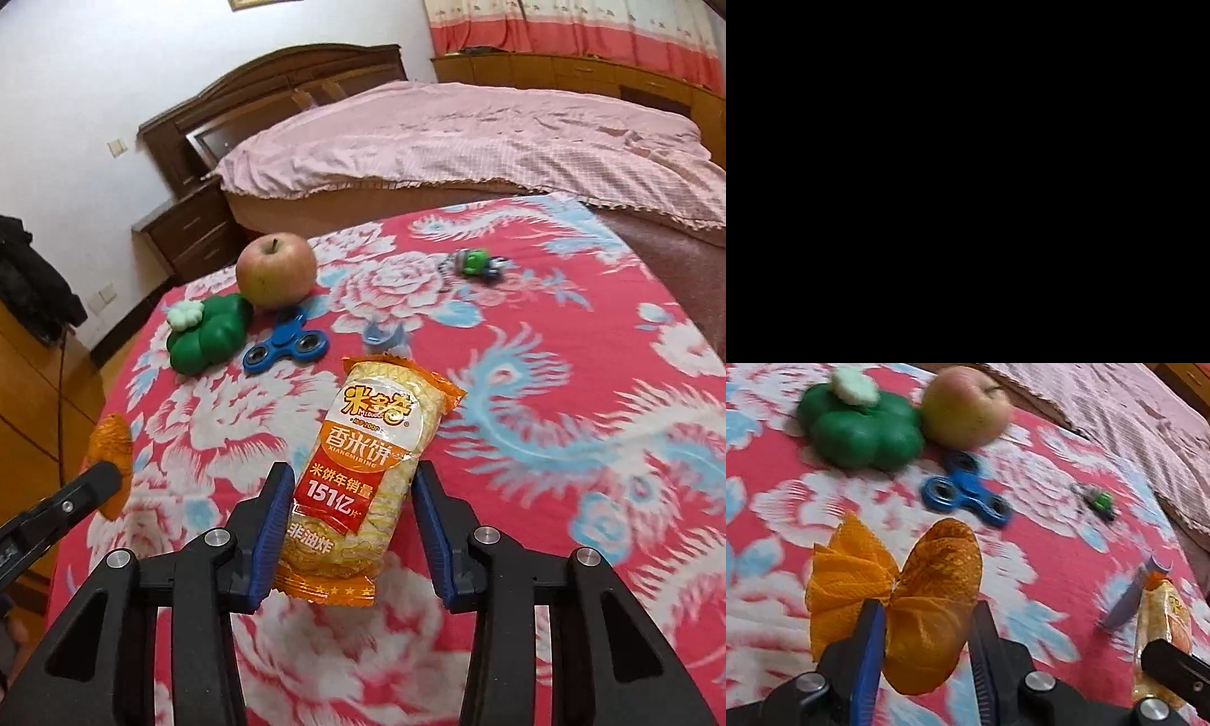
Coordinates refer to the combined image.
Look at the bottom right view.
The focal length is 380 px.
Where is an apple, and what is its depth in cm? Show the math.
Pixel: (966, 408)
Endpoints: (925, 387), (1001, 434)
Size in the image = √((1001 − 925)² + (434 − 387)²) = 89 px
Real size ≈ 6.8 cm
Distance from the camera = focal length × real size ÷ size in the image = 380 × 6.8 ÷ 89 = 29.0 cm
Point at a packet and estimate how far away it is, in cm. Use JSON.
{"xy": [1167, 618], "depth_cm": 17.2}
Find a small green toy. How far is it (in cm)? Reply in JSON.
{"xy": [1099, 500], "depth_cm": 35.2}
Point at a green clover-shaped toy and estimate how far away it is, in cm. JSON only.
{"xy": [868, 427], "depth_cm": 24.2}
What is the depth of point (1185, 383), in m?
2.34
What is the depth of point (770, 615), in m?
0.16
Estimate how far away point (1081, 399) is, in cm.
79.2
